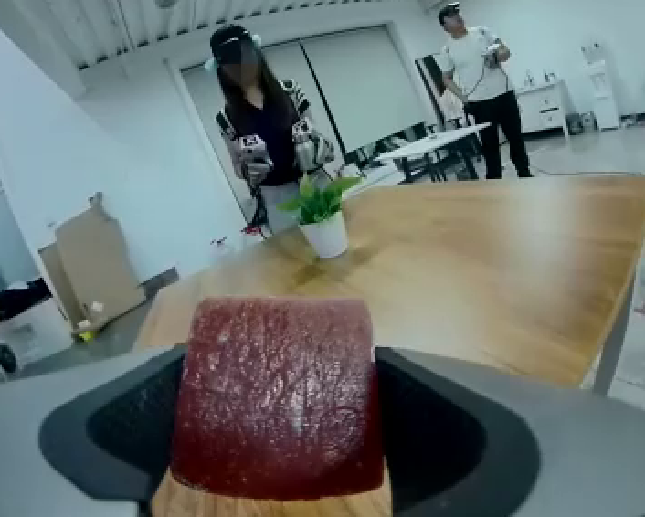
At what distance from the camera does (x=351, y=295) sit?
1.569ft

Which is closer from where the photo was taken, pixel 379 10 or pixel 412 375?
pixel 412 375

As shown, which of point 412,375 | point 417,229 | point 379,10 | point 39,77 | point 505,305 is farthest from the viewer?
point 379,10

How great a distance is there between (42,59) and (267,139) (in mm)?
2398

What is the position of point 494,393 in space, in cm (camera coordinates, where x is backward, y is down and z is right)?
(-6.1, 3.3, 4.2)

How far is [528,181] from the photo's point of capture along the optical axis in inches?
23.37

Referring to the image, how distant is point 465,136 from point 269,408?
229.0 centimetres

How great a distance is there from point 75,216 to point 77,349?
1422 millimetres

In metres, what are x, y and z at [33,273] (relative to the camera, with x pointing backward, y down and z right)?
(-2.289, 0.313, -3.452)

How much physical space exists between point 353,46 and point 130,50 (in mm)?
3134

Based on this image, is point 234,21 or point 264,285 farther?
point 234,21

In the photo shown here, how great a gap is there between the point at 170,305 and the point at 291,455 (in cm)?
79.8

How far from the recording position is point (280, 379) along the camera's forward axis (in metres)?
0.081

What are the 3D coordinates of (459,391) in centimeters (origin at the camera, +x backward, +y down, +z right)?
(-6.4, 3.3, 3.4)

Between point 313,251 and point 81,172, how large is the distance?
316.5 centimetres

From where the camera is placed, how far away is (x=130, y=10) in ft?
5.011

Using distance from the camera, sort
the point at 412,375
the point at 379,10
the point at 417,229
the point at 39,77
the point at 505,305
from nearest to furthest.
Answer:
the point at 412,375 < the point at 505,305 < the point at 417,229 < the point at 39,77 < the point at 379,10

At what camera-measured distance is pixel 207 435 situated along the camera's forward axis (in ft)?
0.237

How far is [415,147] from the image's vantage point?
2.177 meters

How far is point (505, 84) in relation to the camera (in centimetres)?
174.3

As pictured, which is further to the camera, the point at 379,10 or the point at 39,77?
the point at 379,10

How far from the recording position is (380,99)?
3814 millimetres

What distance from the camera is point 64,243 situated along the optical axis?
221.1 centimetres
